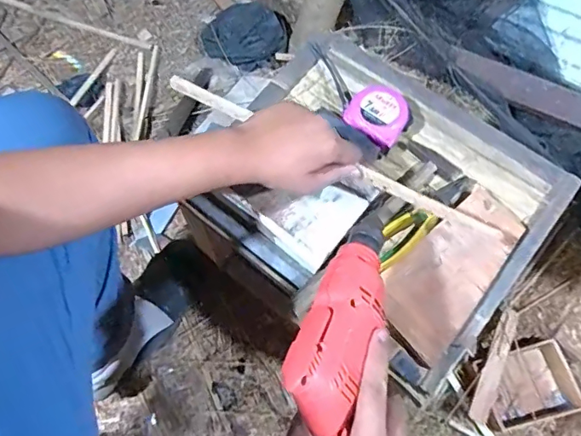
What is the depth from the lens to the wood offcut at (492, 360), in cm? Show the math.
Edge pixels: (510, 308), (476, 426)
Real size across the view: about 20.9 cm
Size in pixels = sqrt((510 - 476)^2 + (426 - 308)^2) = 123 px
Focal length: about 490 px
Depth = focal length * real size / size in pixels = 490 * 20.9 / 123 = 83.3 cm
